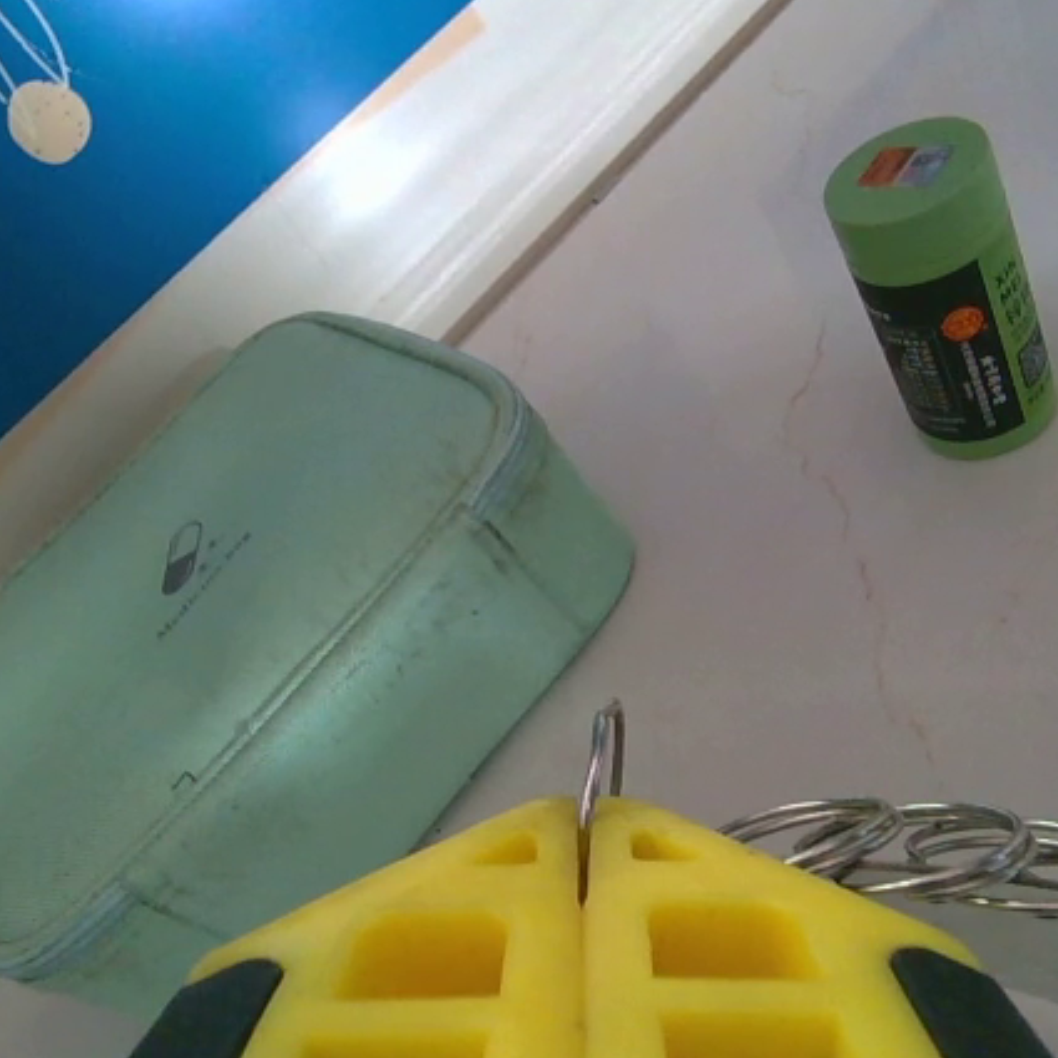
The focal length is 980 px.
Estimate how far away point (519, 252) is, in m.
0.626
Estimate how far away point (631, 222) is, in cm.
57.3
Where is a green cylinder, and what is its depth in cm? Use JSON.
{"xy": [914, 202], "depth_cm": 27.8}
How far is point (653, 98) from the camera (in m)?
0.657
